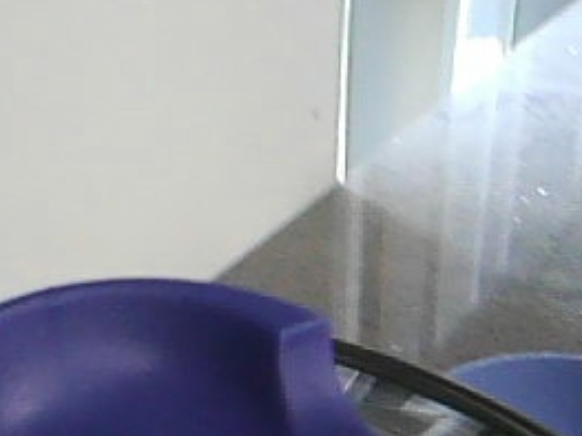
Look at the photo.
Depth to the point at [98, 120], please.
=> 546 millimetres.
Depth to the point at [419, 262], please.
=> 719 millimetres.
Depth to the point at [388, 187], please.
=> 823 millimetres.
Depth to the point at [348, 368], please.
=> 193 millimetres.
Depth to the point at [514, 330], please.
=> 650 millimetres.
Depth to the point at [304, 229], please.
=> 756 millimetres.
